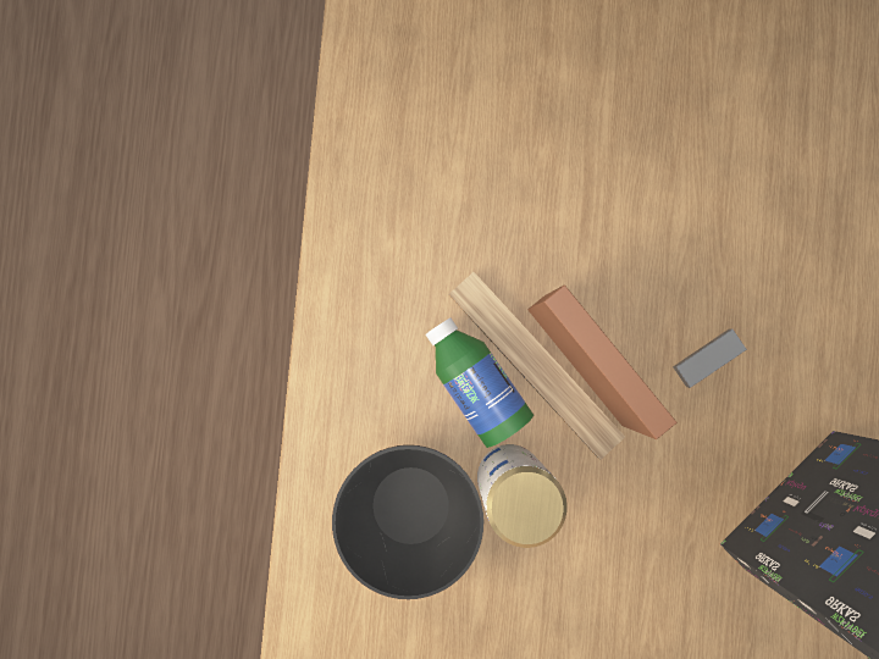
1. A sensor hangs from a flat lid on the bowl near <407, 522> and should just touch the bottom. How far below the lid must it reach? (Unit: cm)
5.8 centimetres
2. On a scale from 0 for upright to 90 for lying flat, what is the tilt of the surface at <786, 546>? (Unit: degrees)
0 degrees
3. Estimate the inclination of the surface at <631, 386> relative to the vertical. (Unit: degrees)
90 degrees
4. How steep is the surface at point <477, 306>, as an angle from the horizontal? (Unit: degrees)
0 degrees
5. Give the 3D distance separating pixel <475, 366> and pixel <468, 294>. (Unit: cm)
8.4 centimetres
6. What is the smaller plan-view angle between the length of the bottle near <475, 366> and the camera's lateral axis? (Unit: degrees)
56 degrees
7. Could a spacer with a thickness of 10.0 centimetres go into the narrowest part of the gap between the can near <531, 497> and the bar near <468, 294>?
no
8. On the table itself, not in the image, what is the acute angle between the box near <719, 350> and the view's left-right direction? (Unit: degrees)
34 degrees
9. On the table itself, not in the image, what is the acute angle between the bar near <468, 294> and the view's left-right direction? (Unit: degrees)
48 degrees
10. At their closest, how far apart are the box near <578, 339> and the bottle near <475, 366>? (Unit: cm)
5.8 centimetres
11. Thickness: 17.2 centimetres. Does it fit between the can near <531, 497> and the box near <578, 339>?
no
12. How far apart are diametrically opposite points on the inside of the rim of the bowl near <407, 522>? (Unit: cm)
13.2 centimetres
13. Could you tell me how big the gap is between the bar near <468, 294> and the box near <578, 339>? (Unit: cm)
0.6 centimetres
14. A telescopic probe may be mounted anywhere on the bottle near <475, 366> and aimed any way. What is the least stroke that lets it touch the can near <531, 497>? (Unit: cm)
1.0 centimetres
